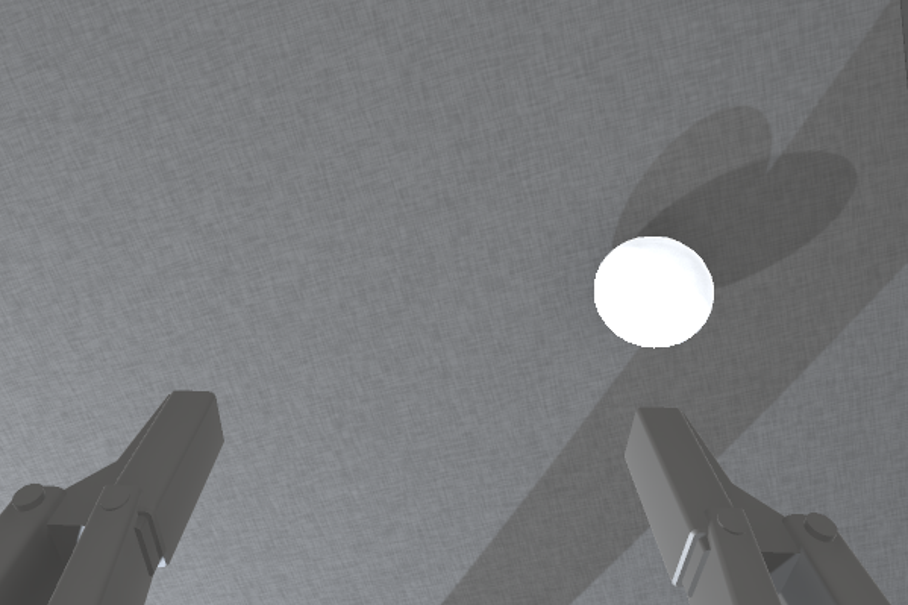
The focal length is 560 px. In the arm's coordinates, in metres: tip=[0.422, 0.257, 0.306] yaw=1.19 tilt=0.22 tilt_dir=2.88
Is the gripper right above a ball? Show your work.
Ball: pixel (654, 291)
Where the gripper would land: (440, 216)
Error right in the image ≈ 0.119 m
Error up in the image ≈ -0.025 m
Image right, in the arm's axes = (cos(yaw), sin(yaw)) = (cos(1.19), sin(1.19)) = (0.372, 0.928)
Image up, in the arm's axes = (-sin(yaw), cos(yaw)) = (-0.928, 0.372)
Move = error right * image right + error up * image up = 0.119 * (0.372, 0.928) + (-0.025) * (-0.928, 0.372) = (0.067, 0.101) m
Target = tip + move = (0.422, 0.257) + (0.067, 0.101) = (0.489, 0.358) m
Length of the move = sqrt(0.067^2 + 0.101^2) = 0.121 m
Lined up (within 0.02 m)? 0.121 >= 0.02, so no
